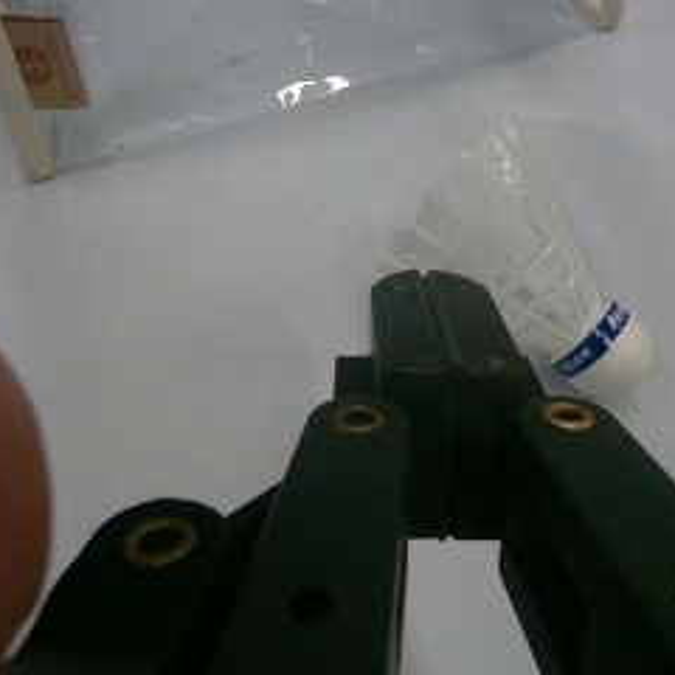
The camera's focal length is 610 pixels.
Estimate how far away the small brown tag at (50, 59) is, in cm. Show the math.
True span ≈ 1.7 cm
Edge pixels: (21, 69), (72, 52)
Apparent span = sqrt((72 - 21)^2 + (69 - 52)^2) = 54 px
Depth = focal length * true span / apparent span = 610 * 1.7 / 54 = 19.2 cm
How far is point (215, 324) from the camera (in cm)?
19.9
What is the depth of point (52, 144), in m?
0.227
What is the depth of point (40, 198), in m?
0.224
